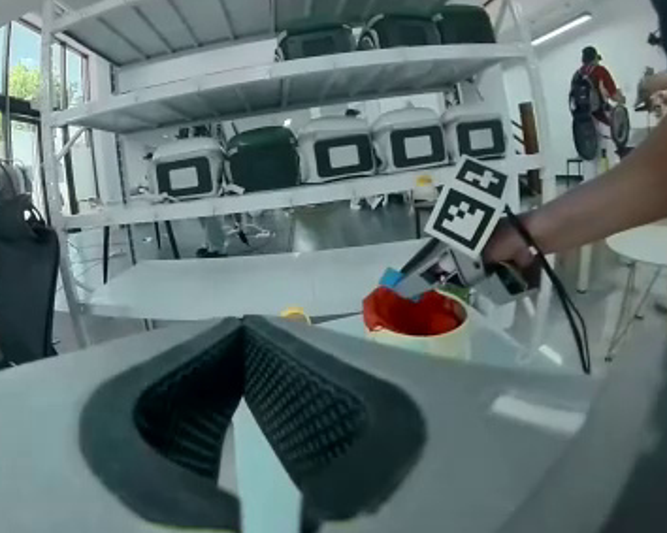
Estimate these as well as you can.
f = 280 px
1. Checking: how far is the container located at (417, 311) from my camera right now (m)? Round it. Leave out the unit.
0.59
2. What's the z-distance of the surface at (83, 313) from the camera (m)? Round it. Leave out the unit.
0.89
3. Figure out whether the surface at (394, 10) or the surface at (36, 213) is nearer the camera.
surface at (36, 213)
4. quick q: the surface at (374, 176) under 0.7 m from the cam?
no
